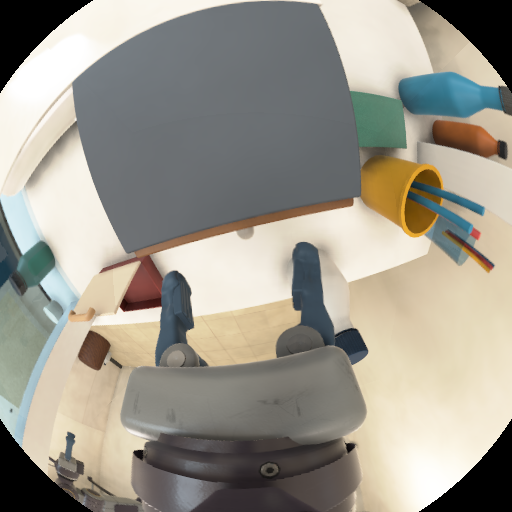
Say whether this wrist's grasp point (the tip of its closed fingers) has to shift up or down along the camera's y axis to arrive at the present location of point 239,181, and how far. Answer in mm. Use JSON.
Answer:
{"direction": "up", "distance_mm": 42}

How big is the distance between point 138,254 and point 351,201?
130 millimetres

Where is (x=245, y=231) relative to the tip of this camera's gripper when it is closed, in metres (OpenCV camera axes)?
(0.004, -0.027, 0.011)

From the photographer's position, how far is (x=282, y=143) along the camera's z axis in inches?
2.70

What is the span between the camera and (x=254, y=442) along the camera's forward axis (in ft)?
0.077

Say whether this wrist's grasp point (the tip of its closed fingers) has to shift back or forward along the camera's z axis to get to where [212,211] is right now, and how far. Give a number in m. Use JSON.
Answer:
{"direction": "back", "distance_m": 0.039}

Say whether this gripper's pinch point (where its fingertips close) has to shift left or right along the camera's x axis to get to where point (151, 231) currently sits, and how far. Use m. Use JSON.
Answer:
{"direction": "left", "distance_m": 0.043}

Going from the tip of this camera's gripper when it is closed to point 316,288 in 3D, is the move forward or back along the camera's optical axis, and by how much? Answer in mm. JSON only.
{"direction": "back", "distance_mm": 39}

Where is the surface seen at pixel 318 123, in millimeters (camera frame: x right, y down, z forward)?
(28, -59, 64)

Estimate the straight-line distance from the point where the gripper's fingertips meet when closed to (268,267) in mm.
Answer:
185

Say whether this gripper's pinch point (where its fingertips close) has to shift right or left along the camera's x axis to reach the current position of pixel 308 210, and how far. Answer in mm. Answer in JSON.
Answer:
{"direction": "right", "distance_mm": 40}

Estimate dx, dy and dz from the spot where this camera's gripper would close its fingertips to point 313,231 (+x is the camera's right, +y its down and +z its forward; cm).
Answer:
(10.2, -4.7, 15.2)

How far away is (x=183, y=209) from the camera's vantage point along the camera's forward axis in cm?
8.1

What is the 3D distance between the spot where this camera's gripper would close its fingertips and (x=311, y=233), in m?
0.188

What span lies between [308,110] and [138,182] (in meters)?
0.085

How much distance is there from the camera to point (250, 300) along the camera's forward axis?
1.125 feet

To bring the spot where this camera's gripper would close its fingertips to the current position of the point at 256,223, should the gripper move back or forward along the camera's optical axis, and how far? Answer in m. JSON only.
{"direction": "back", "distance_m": 0.028}

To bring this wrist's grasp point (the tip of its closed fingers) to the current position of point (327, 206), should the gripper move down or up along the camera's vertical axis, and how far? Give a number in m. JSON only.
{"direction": "up", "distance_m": 0.036}

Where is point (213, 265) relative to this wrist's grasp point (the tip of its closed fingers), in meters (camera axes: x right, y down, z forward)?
(-0.057, 0.007, 0.170)

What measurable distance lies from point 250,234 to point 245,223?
4.4 cm
